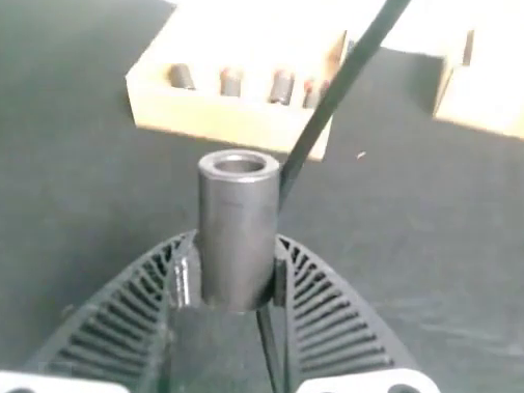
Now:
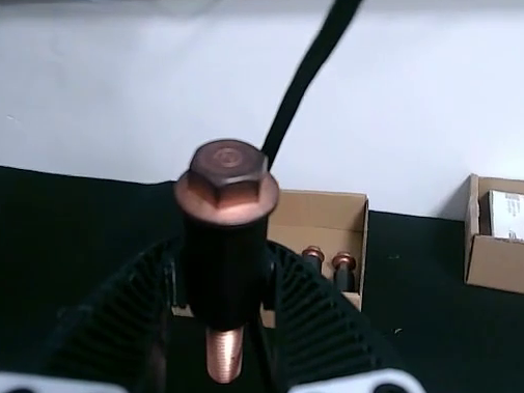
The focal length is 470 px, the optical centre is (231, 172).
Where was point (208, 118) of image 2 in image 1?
out of view
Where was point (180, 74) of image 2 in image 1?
out of view
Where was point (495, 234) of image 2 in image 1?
[474, 69]
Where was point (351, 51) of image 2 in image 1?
out of view
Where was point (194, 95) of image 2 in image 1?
out of view
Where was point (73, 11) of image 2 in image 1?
out of view
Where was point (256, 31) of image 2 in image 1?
out of view
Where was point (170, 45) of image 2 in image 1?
out of view
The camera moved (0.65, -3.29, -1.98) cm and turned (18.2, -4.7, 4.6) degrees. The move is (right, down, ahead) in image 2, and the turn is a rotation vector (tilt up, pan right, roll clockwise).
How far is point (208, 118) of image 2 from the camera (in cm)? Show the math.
Same point in image 1: out of view, so can't triangulate
Estimated depth ≈ 61.3 cm
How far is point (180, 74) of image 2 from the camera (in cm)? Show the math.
Same point in image 1: out of view, so can't triangulate
Estimated depth ≈ 59.8 cm
